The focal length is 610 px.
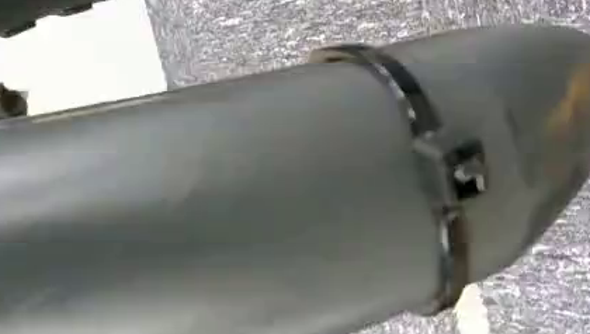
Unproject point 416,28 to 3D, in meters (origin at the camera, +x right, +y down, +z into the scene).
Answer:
(0.134, -0.152, 0.655)

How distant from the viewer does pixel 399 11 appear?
2.180 ft

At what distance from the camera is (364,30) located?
2.323ft

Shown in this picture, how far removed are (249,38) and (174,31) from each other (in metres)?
0.178

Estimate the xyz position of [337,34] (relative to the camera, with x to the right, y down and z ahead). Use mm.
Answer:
(53, -163, 738)

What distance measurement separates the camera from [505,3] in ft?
1.886

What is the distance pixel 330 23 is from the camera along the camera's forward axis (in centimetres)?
74.0

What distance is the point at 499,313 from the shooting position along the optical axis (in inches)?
27.61

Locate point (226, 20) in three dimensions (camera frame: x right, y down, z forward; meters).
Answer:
(-0.098, -0.213, 0.876)

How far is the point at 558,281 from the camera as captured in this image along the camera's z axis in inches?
25.04

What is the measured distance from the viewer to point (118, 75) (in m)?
1.012

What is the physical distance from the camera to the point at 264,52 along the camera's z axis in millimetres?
840

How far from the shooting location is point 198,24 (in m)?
0.924
